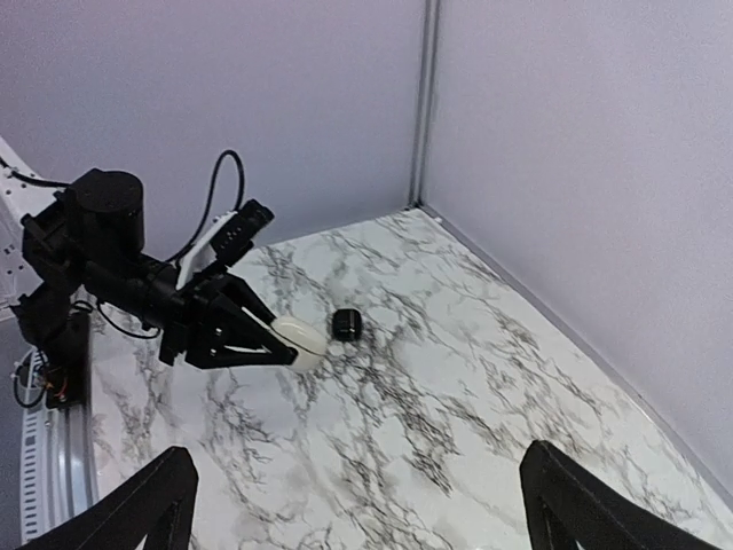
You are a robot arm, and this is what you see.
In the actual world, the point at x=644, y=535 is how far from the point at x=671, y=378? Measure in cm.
Around 56.8 cm.
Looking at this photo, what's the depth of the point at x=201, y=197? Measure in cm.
Around 70.3 cm.
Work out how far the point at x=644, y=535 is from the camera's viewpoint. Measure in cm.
Around 4.6 cm.
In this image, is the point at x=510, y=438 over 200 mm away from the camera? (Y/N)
Y.
